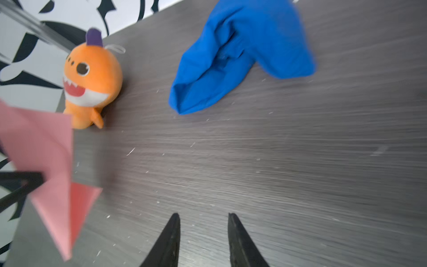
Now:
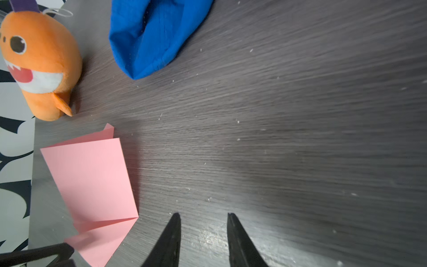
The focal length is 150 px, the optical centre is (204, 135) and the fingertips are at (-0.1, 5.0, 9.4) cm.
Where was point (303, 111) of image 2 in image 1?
[304, 159]
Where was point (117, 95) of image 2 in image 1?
[152, 119]
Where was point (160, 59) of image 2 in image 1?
[204, 104]
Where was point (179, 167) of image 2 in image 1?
[206, 187]
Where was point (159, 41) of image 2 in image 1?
[204, 92]
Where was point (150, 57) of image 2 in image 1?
[195, 101]
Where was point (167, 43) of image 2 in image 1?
[209, 95]
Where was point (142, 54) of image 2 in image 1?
[189, 98]
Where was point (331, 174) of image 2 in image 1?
[321, 204]
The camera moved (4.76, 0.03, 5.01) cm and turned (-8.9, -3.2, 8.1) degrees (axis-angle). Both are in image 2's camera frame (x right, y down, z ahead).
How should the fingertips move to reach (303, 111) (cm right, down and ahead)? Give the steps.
Same point in image 1: (304, 159)
Lens distortion: small
With the camera's turn undone = (304, 159) rotated by (8.9, 3.2, -8.1) degrees = (317, 121)
Parallax in x = 317 - 303 = 14 px
Pixels from centre = 317 - 204 = 113 px
Depth = (focal length * move right - pixels from centre * move ahead) / parallax = (150 * 4.76 - 113 * 5.01) / 14 = (714 - 566.13) / 14 = 147.87 / 14 = 10.6 cm
Right of the camera = (x - centre x) * depth / focal length = (303 - 204) * 10.6 / 150 = 7.0 cm
Down from the camera = (y - centre y) * depth / focal length = (111 - 135) * 10.6 / 150 = -1.7 cm
From the fingertips = (right, down, depth) - fingertips = (7.0, -1.7, 10.6) - (-0.1, 5.0, 9.4) = (7.1, -6.7, 1.2) cm
Between the fingers? no
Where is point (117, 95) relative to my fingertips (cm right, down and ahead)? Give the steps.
Same point in image 1: (152, 119)
Lens distortion: small
With the camera's turn undone = (152, 119) rotated by (8.9, 3.2, -8.1) degrees = (157, 102)
Parallax in x = 157 - 117 = 40 px
Pixels from centre = 157 - 204 = -47 px
Depth = (focal length * move right - pixels from centre * move ahead) / parallax = (150 * 4.76 - (-47) * 5.01) / 40 = (714 - (-235.47)) / 40 = 949.47 / 40 = 23.7 cm
Right of the camera: about -13.9 cm
Down from the camera: about -5.9 cm
From the fingertips = (right, down, depth) - fingertips = (-13.9, -5.9, 23.7) - (-0.1, 5.0, 9.4) = (-13.8, -10.9, 14.3) cm
Between the fingers? no
